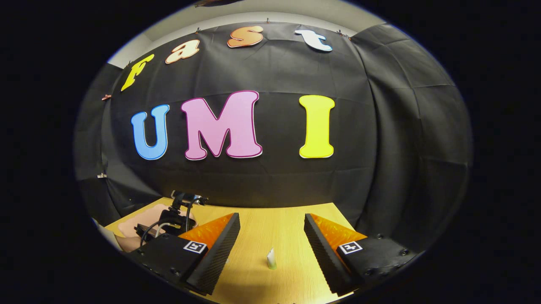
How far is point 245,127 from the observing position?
1.738 ft

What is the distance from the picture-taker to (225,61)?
479mm

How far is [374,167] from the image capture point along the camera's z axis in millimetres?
595

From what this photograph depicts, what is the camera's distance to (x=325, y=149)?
564mm

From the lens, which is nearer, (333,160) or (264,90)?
(264,90)

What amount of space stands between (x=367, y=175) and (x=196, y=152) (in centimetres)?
88.4

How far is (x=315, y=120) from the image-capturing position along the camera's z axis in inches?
21.29

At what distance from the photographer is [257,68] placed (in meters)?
0.498

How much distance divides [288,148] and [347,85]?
1.637 ft

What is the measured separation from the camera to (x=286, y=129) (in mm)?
544

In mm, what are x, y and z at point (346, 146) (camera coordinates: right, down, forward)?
(358, -49, 569)

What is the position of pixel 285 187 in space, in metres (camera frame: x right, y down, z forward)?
(0.066, 0.168, 0.606)

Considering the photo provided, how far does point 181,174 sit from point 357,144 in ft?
2.958

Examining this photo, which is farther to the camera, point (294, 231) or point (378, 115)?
point (378, 115)

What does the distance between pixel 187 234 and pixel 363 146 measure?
0.747 metres

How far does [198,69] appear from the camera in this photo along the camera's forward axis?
47.2 cm

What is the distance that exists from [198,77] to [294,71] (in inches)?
18.39

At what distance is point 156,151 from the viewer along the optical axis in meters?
0.519

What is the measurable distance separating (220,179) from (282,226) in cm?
37.0

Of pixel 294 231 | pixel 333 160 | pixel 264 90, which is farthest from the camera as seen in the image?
pixel 333 160

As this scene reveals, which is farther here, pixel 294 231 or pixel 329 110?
pixel 329 110

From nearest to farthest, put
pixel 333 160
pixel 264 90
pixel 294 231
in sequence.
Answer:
1. pixel 294 231
2. pixel 264 90
3. pixel 333 160

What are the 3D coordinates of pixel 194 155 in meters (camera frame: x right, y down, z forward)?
(-0.350, -0.003, 0.546)
